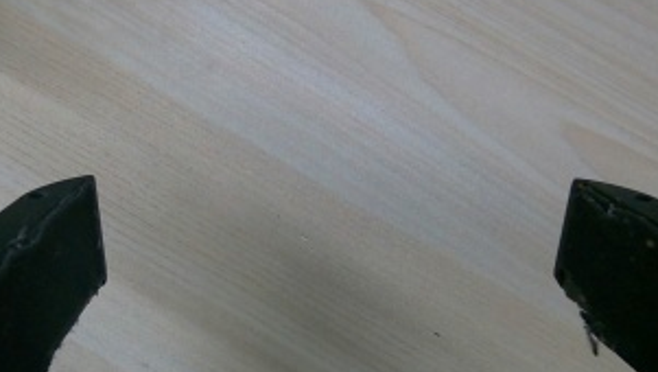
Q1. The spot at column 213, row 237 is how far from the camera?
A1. 15.6cm

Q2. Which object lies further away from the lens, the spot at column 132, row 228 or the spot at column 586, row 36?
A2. the spot at column 586, row 36

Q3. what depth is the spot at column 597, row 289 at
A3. 8.6cm

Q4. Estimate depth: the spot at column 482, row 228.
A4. 17.3cm

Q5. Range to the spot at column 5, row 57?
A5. 15.3cm

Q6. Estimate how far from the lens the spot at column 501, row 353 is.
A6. 16.8cm

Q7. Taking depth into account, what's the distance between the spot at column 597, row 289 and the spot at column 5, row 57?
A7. 18.2cm

